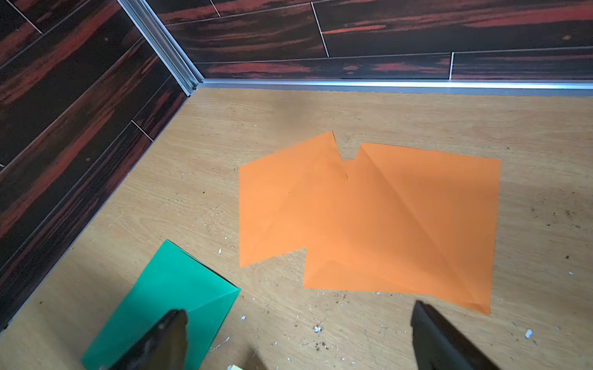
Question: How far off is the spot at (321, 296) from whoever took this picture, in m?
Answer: 0.340 metres

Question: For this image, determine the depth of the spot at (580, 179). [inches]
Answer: 12.2 inches

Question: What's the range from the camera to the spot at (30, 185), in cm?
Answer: 54.9 centimetres

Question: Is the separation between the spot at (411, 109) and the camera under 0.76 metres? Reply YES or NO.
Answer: YES

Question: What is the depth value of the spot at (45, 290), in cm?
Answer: 51.9 centimetres

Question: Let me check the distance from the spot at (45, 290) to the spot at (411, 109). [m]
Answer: 0.758 metres

